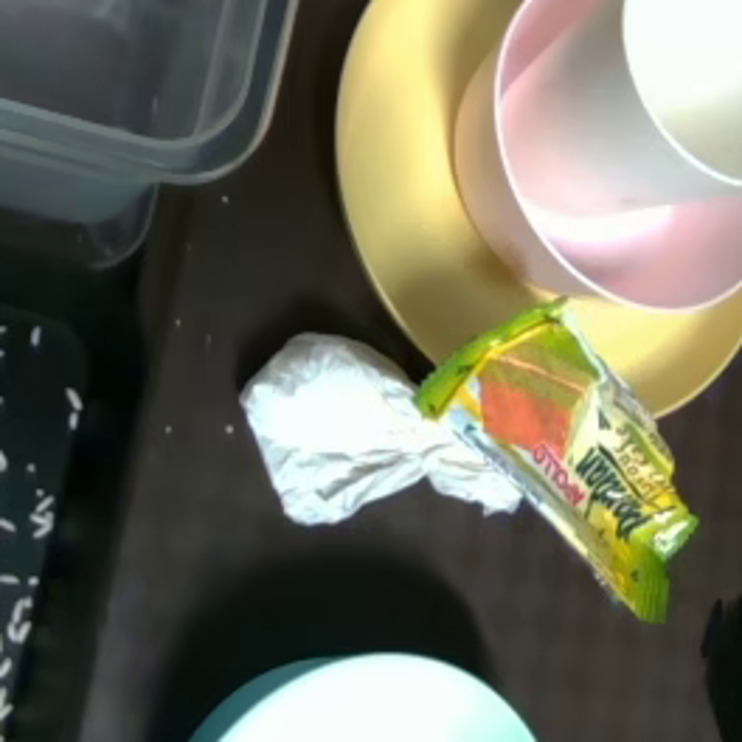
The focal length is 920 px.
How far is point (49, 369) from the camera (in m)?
0.268
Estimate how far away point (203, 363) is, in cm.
28.3
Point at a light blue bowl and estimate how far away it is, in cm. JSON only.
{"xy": [369, 740], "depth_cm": 27.4}
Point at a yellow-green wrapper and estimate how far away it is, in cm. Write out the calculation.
Pixel: (529, 394)
Opposite edges: (538, 507), (637, 403)
Size in the image = √((637 - 538)² + (507 - 403)²) = 144 px
True size ≈ 4.7 cm
Distance = focal length · true size / size in the image = 920 · 4.7 / 144 = 30.0 cm
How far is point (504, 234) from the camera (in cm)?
29.4
